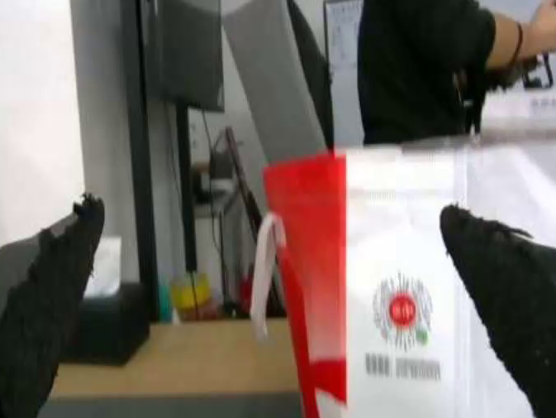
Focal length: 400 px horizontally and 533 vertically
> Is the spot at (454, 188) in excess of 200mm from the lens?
yes
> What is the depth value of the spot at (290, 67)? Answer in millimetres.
1803mm
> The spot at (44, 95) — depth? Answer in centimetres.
86.9cm
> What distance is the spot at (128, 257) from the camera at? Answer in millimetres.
1103mm
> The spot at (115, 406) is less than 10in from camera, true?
no
